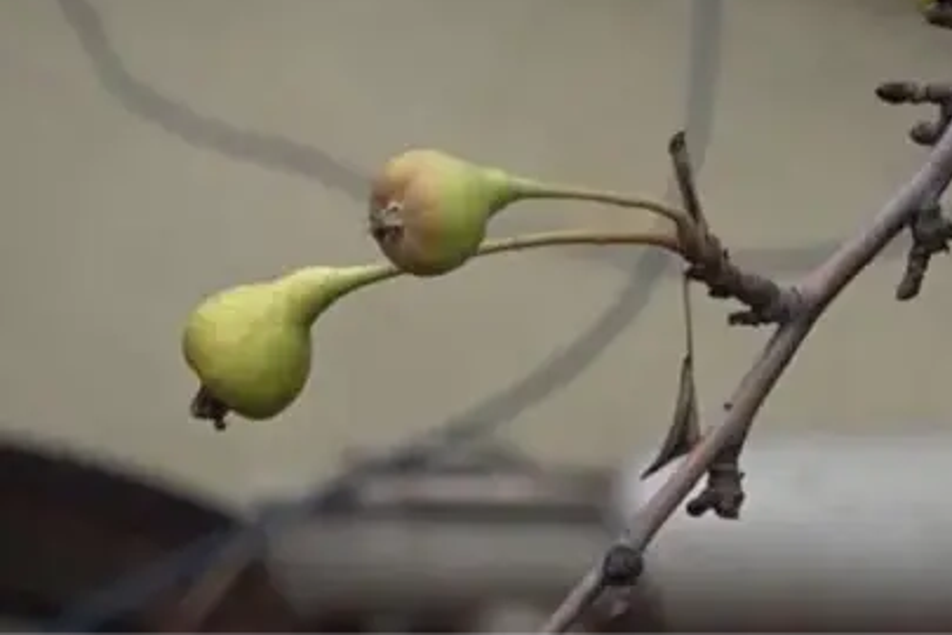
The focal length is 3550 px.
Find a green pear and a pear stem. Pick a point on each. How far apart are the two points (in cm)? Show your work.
Green pear: pixel (461, 208), depth ≈ 71.5 cm
Pear stem: pixel (581, 241), depth ≈ 71.7 cm
Difference in the image plane ≈ 2.5 cm
Depth difference = 71.7 - 71.5 = 0.2 cm
Distance = √(difference in the image plane² + depth difference²) = √(2.5² + 0.2²) = 2.5 cm
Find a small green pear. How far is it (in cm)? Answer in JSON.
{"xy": [264, 339], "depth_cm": 74.3}
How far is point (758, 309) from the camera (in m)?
0.746
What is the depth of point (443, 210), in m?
0.711
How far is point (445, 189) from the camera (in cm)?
71.4
